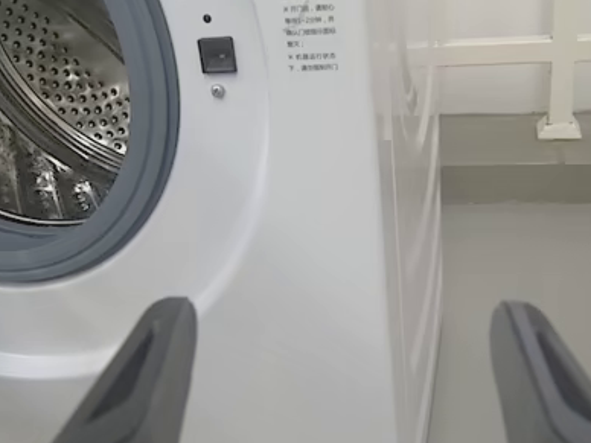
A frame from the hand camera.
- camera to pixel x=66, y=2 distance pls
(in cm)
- 85.8cm.
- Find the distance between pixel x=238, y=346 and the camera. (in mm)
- 540mm.
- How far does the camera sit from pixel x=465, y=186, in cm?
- 131.2cm.
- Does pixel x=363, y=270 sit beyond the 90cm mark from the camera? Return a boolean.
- False
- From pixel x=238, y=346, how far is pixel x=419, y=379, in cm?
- 21.8cm.
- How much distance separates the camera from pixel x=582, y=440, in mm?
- 78mm.
